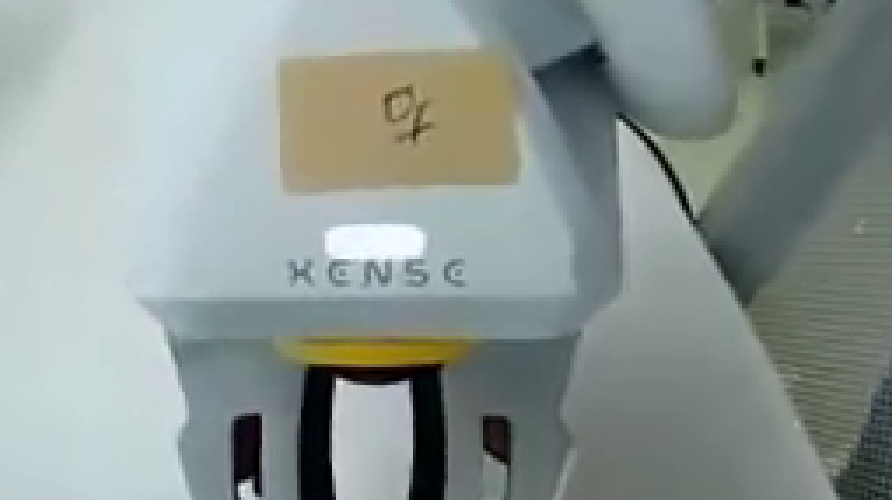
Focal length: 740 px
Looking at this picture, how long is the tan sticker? 2.5 cm
